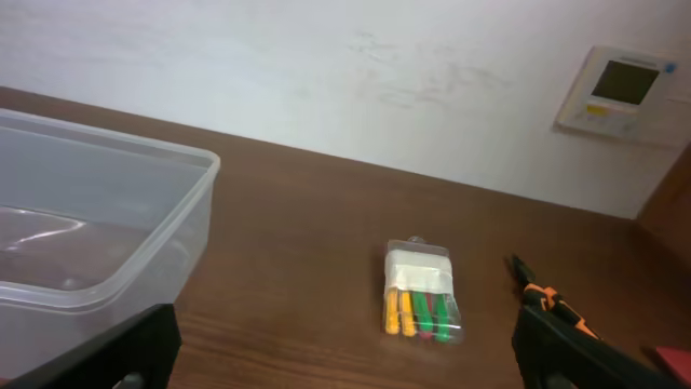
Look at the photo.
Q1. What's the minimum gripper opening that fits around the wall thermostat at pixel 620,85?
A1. Maybe 13.8 centimeters.

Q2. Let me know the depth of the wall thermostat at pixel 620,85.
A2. Maybe 53.4 centimeters.

